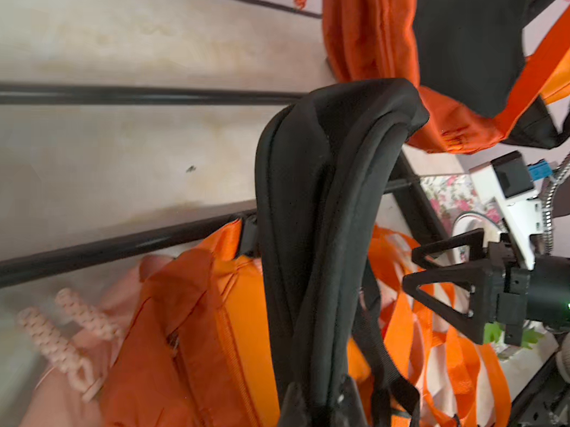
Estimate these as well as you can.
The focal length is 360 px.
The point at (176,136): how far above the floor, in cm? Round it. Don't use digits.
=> zero centimetres
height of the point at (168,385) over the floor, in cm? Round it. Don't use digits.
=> nine centimetres
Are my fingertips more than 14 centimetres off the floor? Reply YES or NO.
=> YES
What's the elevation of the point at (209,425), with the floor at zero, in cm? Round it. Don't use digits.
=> seven centimetres
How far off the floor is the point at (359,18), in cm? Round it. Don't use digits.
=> twenty-two centimetres
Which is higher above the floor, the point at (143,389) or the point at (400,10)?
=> the point at (400,10)
